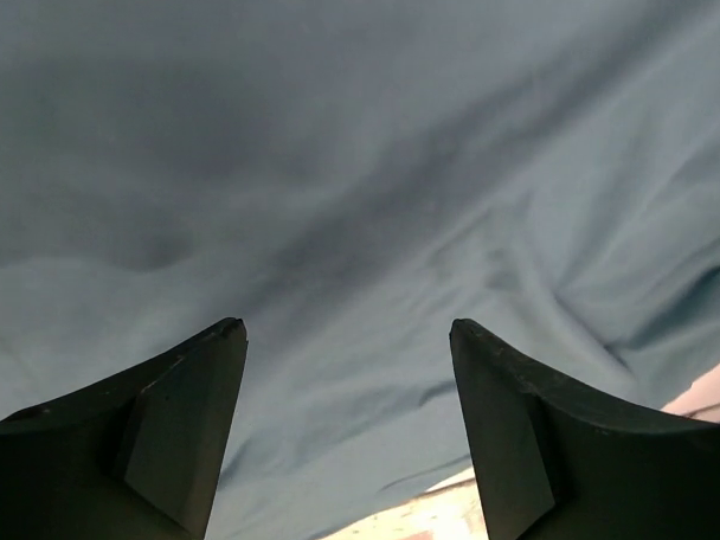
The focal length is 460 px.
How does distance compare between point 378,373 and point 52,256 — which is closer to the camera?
point 52,256

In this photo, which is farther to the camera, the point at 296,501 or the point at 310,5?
the point at 296,501

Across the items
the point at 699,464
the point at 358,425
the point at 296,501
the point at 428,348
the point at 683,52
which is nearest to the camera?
the point at 699,464

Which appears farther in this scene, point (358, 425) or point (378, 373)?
point (358, 425)

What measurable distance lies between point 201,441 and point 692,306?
0.348 metres

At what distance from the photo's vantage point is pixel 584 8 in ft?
0.487

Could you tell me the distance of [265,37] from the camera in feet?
0.410

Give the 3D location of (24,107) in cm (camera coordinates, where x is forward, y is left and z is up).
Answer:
(11.7, 8.4, 4.1)

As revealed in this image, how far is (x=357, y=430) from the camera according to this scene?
0.284 meters

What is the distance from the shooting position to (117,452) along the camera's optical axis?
7.5cm

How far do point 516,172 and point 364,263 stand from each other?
2.84 inches

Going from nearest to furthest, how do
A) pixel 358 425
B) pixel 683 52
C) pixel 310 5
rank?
pixel 310 5 → pixel 683 52 → pixel 358 425

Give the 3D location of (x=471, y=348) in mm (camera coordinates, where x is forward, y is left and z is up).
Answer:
(125, -30, -21)

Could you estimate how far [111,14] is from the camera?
4.36 inches

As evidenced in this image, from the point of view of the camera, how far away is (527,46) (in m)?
0.152

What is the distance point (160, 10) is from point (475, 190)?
124 mm

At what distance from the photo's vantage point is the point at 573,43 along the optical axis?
0.156 m

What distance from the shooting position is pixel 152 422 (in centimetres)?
8.6

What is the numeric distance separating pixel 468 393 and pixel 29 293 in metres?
0.142

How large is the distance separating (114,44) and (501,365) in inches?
4.72

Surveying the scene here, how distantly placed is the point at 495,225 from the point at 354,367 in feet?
0.328

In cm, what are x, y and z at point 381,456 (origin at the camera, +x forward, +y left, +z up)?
(32.2, -1.5, -13.1)

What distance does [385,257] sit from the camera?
19.3 cm
